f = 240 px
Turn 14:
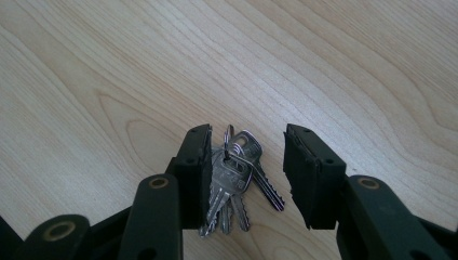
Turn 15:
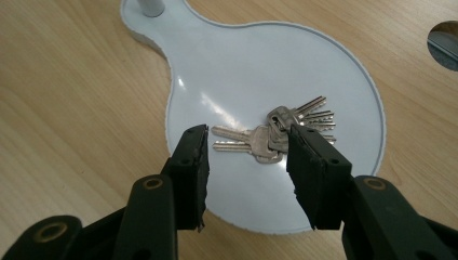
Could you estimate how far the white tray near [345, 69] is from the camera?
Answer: About 19.0 cm from the camera.
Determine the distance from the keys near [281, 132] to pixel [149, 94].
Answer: Best guess: 11.6 cm.
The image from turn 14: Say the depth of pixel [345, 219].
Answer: The depth is 7.0 cm.
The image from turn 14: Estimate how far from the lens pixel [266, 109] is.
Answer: The camera is 14.7 cm from pixel [266, 109].
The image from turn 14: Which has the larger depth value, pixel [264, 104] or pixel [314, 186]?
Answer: The farther one is pixel [264, 104].
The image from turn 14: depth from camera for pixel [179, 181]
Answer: The camera is 7.4 cm from pixel [179, 181].
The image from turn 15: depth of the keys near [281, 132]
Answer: Around 17.4 cm.
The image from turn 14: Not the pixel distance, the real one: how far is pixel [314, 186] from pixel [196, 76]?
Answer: Best guess: 10.6 cm.
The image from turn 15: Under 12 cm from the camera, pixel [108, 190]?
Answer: no
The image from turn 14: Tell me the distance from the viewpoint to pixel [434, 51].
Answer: The depth is 14.4 cm.
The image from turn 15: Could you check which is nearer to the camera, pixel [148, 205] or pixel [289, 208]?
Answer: Pixel [148, 205] is closer to the camera.
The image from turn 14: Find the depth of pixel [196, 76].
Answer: 15.2 cm, roughly.
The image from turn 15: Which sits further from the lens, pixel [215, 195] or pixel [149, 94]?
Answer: I'd go with pixel [149, 94].
